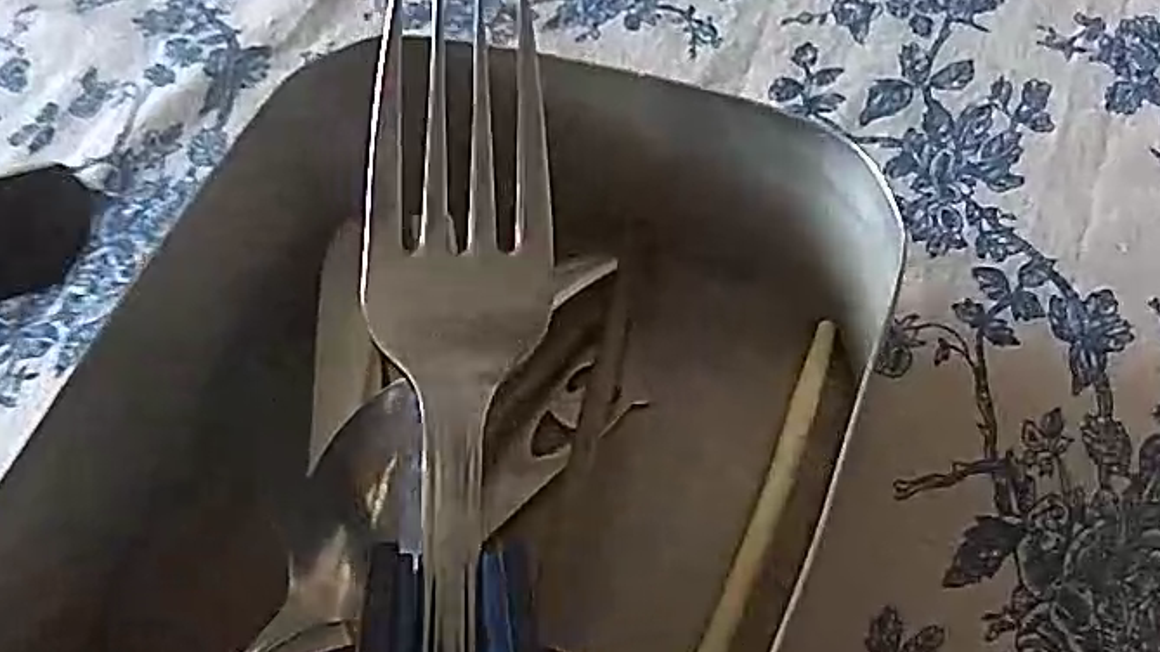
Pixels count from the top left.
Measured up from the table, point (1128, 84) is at 0.0 centimetres.
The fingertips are 6.4 centimetres off the table.
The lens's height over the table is 18.9 centimetres.
